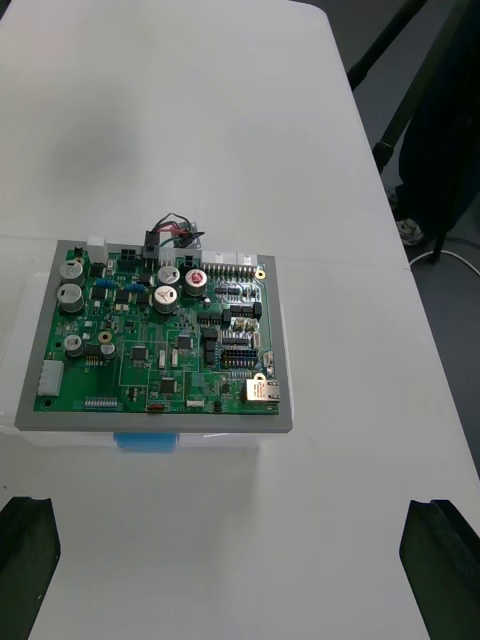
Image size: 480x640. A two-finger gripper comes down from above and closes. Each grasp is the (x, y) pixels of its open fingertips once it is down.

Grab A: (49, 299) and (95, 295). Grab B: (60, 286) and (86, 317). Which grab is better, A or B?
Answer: A

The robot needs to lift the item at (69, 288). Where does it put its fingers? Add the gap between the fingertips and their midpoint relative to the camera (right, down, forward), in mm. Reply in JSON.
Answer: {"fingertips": [[37, 310], [105, 293]], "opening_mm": 52, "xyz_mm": [-128, -15, 309]}

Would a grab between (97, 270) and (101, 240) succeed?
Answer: Yes

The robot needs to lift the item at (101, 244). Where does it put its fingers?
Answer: [[84, 242], [112, 269]]

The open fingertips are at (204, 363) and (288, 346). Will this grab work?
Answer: No

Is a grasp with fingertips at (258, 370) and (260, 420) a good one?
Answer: Yes

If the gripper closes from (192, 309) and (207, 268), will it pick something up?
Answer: Yes

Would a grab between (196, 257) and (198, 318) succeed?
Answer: Yes

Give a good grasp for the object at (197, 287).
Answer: [[189, 266], [204, 306]]

